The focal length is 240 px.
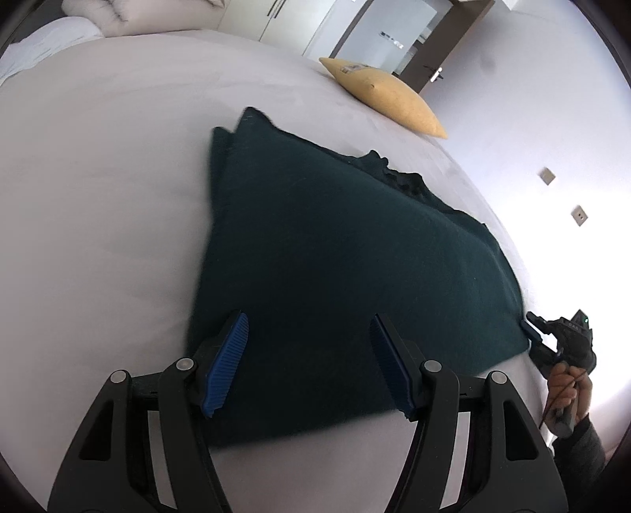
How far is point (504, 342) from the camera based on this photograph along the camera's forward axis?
20.5cm

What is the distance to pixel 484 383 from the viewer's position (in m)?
0.063

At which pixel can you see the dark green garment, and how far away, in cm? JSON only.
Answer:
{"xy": [335, 257], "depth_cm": 16.6}

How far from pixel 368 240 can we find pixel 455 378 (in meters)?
0.132

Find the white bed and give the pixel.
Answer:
[99, 178]

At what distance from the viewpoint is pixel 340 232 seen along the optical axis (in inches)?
7.03

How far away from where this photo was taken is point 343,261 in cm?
16.6

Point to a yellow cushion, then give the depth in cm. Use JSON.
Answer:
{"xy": [389, 95], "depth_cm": 55.0}

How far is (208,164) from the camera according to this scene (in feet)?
0.640

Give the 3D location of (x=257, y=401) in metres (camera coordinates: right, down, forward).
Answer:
(-0.027, 0.072, 0.105)

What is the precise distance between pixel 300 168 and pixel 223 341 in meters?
0.159

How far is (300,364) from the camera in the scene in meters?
0.123

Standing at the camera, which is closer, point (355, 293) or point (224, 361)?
point (224, 361)

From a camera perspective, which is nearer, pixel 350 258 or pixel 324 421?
pixel 324 421

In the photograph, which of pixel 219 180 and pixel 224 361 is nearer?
pixel 224 361

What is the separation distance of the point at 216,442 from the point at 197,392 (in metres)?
0.052

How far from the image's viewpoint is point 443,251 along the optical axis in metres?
0.224

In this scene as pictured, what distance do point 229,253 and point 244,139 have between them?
12.7 centimetres

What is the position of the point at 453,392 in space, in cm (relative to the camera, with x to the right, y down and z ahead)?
(4.5, 4.2, 5.8)

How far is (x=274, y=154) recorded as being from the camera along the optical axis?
0.669 ft
